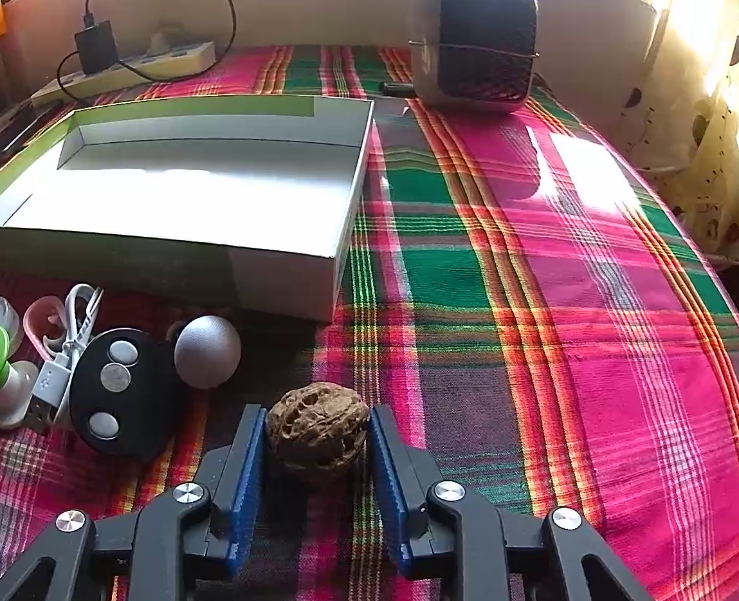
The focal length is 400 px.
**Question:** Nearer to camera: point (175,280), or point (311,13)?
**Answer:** point (175,280)

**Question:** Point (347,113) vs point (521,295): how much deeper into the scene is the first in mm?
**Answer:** 54

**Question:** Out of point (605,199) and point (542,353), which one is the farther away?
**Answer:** point (605,199)

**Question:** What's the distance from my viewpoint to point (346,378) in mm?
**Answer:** 142

